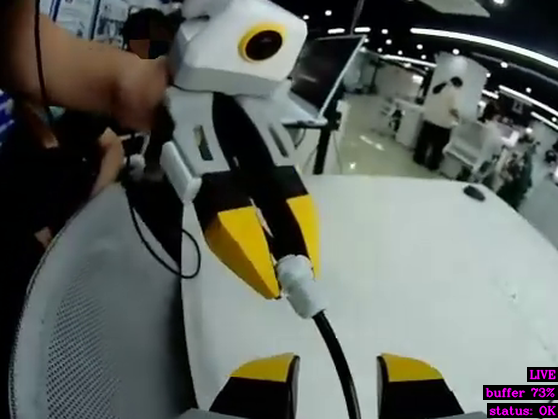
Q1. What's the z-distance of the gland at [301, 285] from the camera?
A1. 0.114 meters

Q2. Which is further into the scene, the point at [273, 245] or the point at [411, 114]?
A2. the point at [411, 114]

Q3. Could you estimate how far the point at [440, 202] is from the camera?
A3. 0.661 meters

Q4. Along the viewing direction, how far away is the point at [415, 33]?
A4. 4.001 meters

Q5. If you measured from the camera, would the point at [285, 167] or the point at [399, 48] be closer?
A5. the point at [285, 167]

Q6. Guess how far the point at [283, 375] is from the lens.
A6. 0.078 meters

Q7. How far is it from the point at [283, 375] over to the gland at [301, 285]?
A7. 0.045 meters

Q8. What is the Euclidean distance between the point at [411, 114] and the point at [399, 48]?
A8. 2.473 meters

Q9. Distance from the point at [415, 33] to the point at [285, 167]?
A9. 6.115 meters

